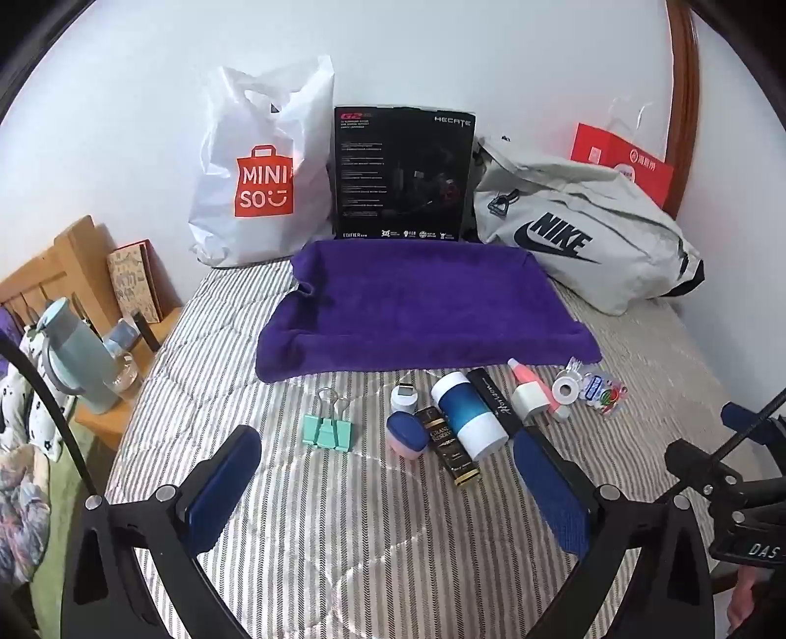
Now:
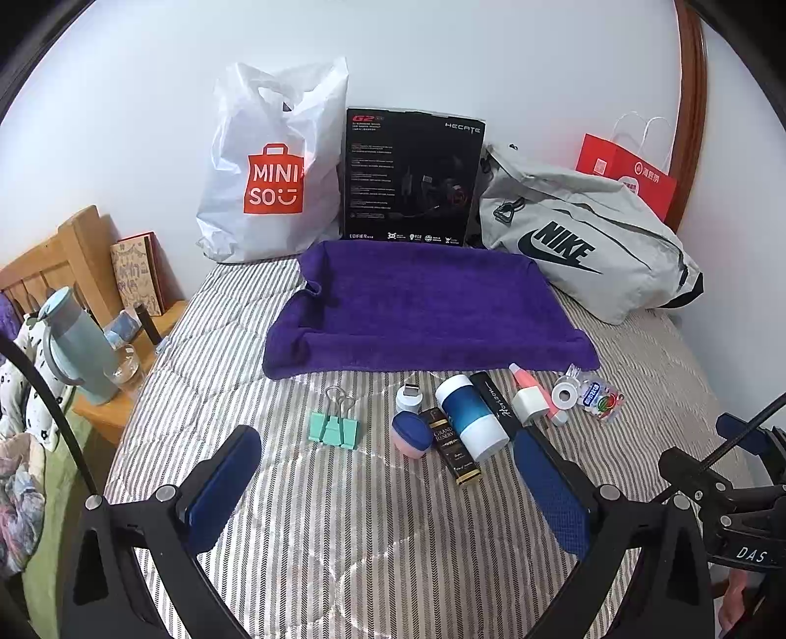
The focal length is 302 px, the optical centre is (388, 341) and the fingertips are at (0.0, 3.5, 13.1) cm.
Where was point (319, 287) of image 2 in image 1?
[311, 288]
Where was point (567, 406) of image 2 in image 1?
[568, 401]
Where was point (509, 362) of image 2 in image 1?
[507, 357]
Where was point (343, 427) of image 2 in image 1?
[337, 429]
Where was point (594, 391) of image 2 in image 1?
[596, 384]
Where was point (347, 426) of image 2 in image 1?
[341, 428]
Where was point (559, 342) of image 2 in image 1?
[559, 335]
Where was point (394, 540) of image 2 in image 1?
[391, 544]
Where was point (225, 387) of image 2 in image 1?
[219, 392]
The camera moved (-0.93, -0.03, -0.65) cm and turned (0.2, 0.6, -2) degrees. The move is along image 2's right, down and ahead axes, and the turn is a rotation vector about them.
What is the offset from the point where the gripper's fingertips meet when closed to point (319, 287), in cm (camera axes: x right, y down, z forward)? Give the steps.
Match in image 1: (311, 288)
Lens distortion: small
Without the rotation = (311, 288) rotated by (-0.2, -0.6, 2) degrees = (310, 286)
Shift in x = 310 − 319 = -9 px, too small to triangulate
Depth by eye ≈ 34.5 cm
Right of the camera ≈ -8.2 cm
Down from the camera ≈ -6.3 cm
From the fingertips = (right, down, depth) − fingertips = (-8.2, -6.3, 34.5) − (0.0, 3.5, 13.1) = (-8.2, -9.8, 21.4) cm
If I closed now, would that point be between the fingertips? no
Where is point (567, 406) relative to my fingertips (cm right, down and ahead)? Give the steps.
Match in image 1: (568, 401)
Lens distortion: too large to triangulate
Depth by eye ≈ 26.2 cm
Right of the camera ≈ 18.1 cm
Down from the camera ≈ 6.6 cm
From the fingertips = (right, down, depth) − fingertips = (18.1, 6.6, 26.2) − (0.0, 3.5, 13.1) = (18.1, 3.1, 13.1) cm
If I closed now, would that point be between the fingertips? no
